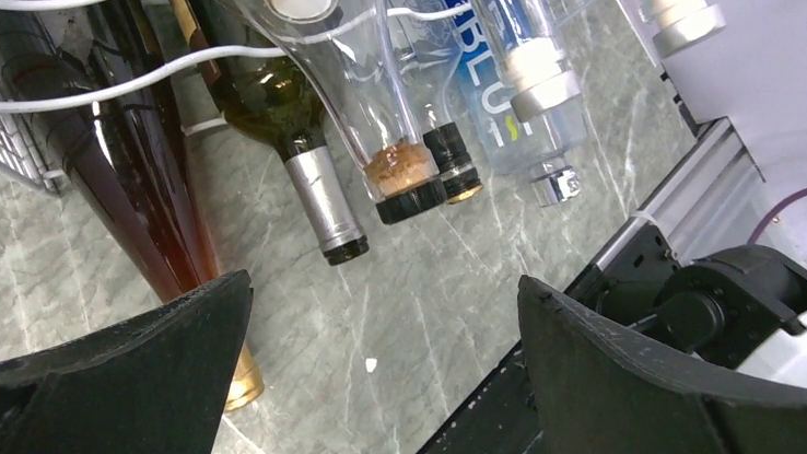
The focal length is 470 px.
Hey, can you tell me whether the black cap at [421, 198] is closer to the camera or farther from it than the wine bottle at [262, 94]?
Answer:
closer
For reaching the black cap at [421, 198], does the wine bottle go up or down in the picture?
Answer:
down
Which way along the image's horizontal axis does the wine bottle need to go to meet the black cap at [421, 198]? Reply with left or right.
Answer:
right
